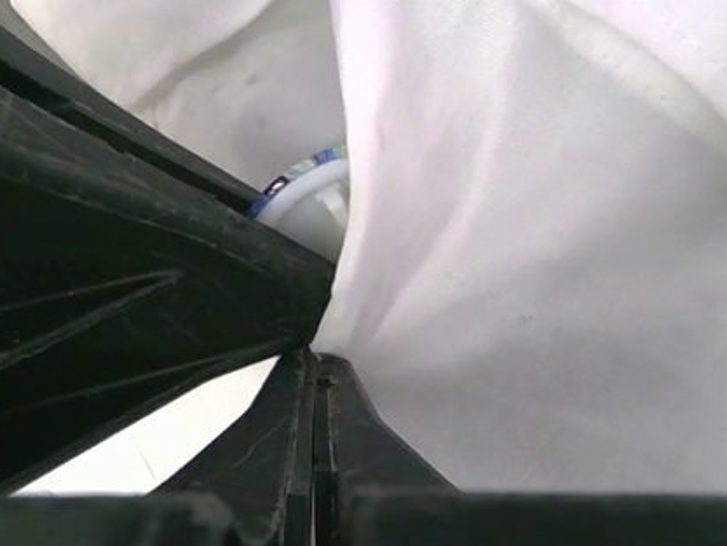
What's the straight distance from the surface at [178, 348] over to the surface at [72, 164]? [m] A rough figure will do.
0.04 meters

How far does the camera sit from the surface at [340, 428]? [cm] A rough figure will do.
10 centimeters

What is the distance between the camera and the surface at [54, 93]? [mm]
108 millimeters

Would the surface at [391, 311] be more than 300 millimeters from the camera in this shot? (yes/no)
no

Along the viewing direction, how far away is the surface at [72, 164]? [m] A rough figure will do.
0.09 meters

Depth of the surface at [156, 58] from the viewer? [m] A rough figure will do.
0.18 meters

